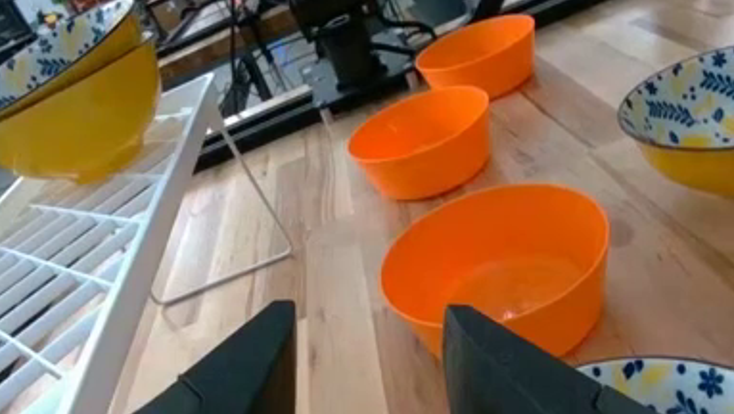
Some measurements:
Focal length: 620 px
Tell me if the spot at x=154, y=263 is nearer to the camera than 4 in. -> Nope
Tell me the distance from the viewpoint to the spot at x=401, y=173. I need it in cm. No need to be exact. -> Around 49 cm
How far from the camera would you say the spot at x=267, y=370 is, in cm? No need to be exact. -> Around 8 cm
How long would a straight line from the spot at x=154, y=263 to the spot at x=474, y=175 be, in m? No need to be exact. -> Around 0.32 m
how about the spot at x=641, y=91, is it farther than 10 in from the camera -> Yep
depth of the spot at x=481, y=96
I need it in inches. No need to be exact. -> Around 20 in
